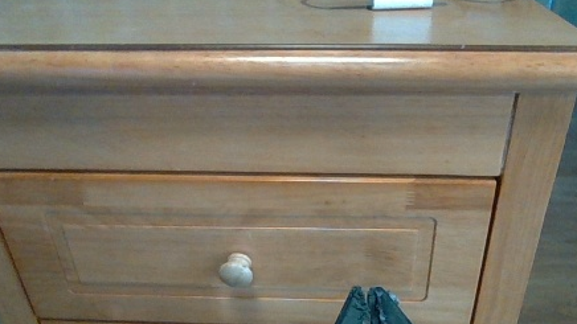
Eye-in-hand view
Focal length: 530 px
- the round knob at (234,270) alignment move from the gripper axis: 6.6 centimeters left, 18.2 centimeters down
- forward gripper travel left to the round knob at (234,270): 22.9 centimeters
